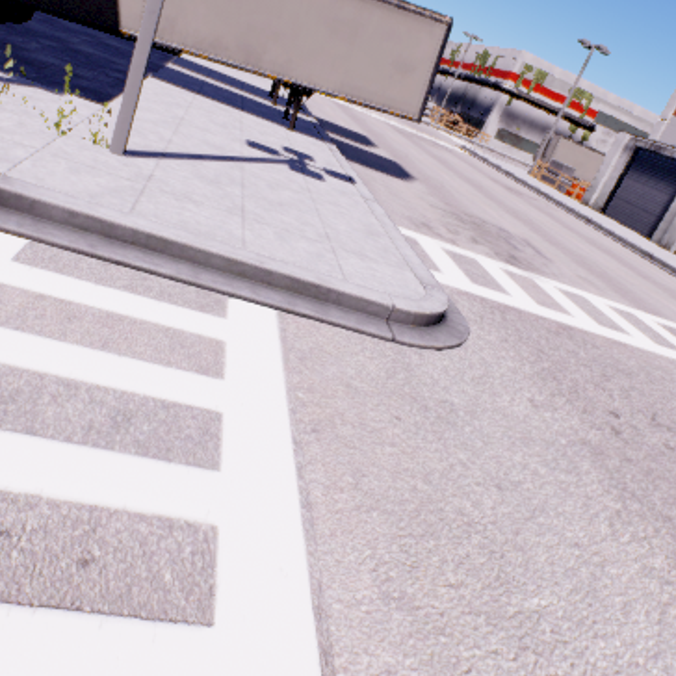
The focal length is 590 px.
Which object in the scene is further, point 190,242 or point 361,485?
point 190,242

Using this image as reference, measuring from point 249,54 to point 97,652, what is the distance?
15222 millimetres

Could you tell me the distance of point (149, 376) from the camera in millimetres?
4400

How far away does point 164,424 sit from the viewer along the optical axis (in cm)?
401

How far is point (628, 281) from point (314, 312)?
14.3m

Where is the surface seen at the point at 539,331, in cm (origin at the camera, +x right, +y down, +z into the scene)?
(315, -14, 922)

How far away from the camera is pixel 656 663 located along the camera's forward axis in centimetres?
382

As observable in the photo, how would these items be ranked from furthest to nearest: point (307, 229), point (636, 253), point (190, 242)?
point (636, 253) > point (307, 229) > point (190, 242)

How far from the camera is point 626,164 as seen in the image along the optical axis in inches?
1352

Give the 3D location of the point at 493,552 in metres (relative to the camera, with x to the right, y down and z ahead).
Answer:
(1.06, 1.44, 4.15)

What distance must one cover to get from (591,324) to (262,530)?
30.0ft

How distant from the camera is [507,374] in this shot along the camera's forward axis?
713 centimetres

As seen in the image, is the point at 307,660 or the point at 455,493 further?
the point at 455,493

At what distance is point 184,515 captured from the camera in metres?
3.41

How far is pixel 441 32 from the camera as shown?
1539 centimetres

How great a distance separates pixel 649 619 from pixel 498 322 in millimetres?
5160

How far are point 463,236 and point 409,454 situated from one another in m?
9.79

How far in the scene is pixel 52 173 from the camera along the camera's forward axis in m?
6.45

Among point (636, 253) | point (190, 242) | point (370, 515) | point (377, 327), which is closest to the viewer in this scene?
point (370, 515)

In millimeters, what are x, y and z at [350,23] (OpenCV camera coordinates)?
(322, -8302, 14967)

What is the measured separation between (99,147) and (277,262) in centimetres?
338

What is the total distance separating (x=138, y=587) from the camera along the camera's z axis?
2.93 meters

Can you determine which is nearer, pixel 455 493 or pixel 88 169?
pixel 455 493
